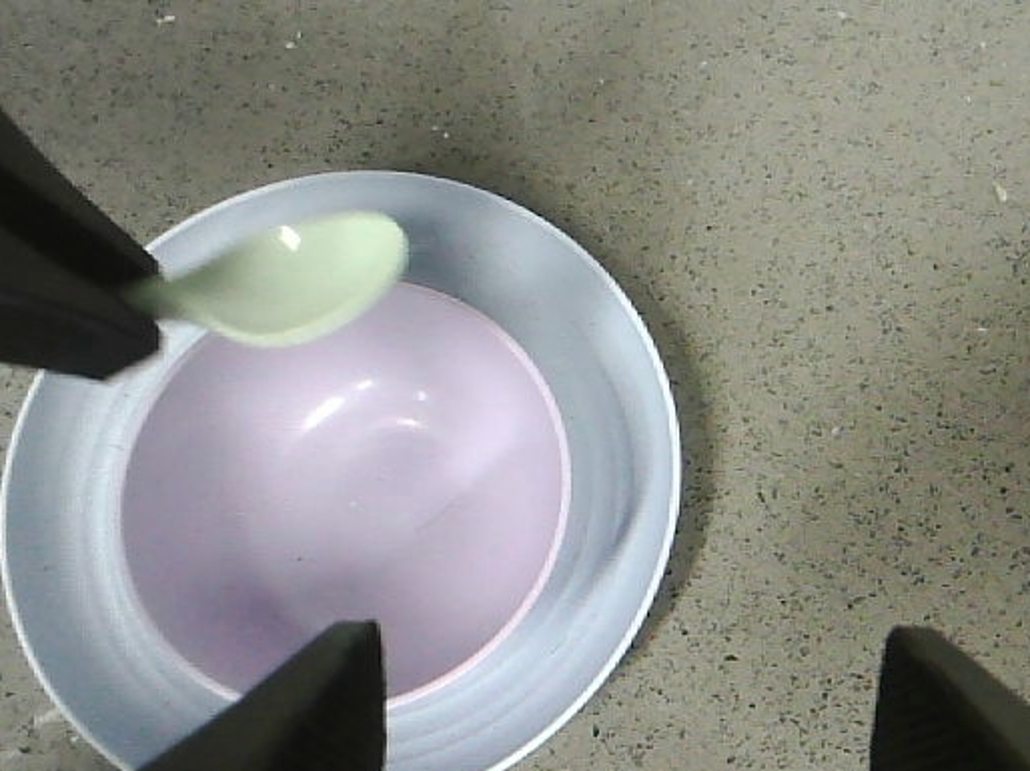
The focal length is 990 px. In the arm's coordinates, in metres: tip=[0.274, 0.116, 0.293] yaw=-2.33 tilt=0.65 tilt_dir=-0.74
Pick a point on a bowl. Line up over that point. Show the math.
Bowl: at (447, 469)
Spot straight below the gripper: (635, 716)
Offset right in the picture ≈ -0.068 m
Offset up in the picture ≈ 0.083 m
Picture right, in the arm's axes = (cos(yaw), sin(yaw)) = (cos(-2.33), sin(-2.33)) = (-0.688, -0.725)
Picture up, in the arm's axes = (-sin(yaw), cos(yaw)) = (0.725, -0.688)
Move = offset right · picture right + offset up · picture up = -0.068 · (-0.688, -0.725) + 0.083 · (0.725, -0.688) = (0.107, -0.008) m
New position = tip + move = (0.274, 0.116) + (0.107, -0.008) = (0.381, 0.108) m
Length of the move = √(0.107² + (-0.008)²) = 0.107 m
Already lined up (within 0.02 m)? 0.107 ≥ 0.02, so no
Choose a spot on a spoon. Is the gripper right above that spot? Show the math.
Spoon: at (291, 281)
Spot straight below the gripper: (635, 716)
Offset right in the picture ≈ -0.084 m
Offset up in the picture ≈ 0.099 m
Picture right, in the arm's axes = (cos(yaw), sin(yaw)) = (cos(-2.33), sin(-2.33)) = (-0.688, -0.725)
Picture up, in the arm's axes = (-sin(yaw), cos(yaw)) = (0.725, -0.688)
Move = offset right · picture right + offset up · picture up = -0.084 · (-0.688, -0.725) + 0.099 · (0.725, -0.688) = (0.130, -0.007) m
New position = tip + move = (0.274, 0.116) + (0.130, -0.007) = (0.404, 0.109) m
Length of the move = √(0.130² + (-0.007)²) = 0.130 m
Lined up (within 0.02 m)? 0.130 ≥ 0.02, so no
